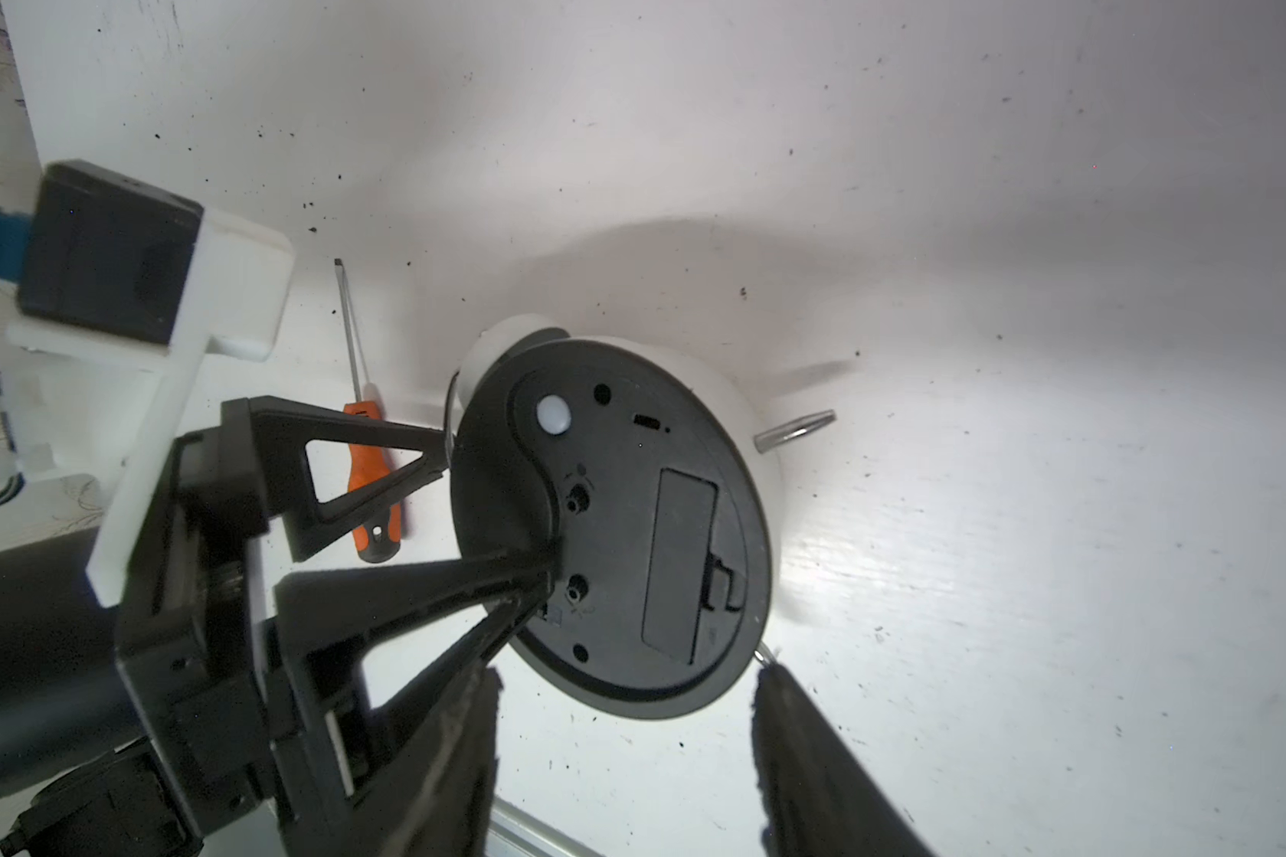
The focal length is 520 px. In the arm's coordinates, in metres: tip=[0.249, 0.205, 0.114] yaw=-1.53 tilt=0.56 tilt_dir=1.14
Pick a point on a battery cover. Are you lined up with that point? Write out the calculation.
Battery cover: at (677, 567)
Where the gripper would land: (718, 553)
Error right in the picture ≈ -0.012 m
Error up in the picture ≈ -0.008 m
Picture right, in the arm's axes = (cos(yaw), sin(yaw)) = (cos(-1.53), sin(-1.53)) = (0.041, -0.999)
Picture up, in the arm's axes = (-sin(yaw), cos(yaw)) = (0.999, 0.041)
Move = error right × picture right + error up × picture up = -0.012 × (0.041, -0.999) + (-0.008) × (0.999, 0.041) = (-0.008, 0.012) m
Target = tip + move = (0.249, 0.205) + (-0.008, 0.012) = (0.241, 0.217) m
Length of the move = √((-0.008)² + 0.012²) = 0.014 m
Lined up (within 0.02 m)? 0.014 < 0.02, so yes
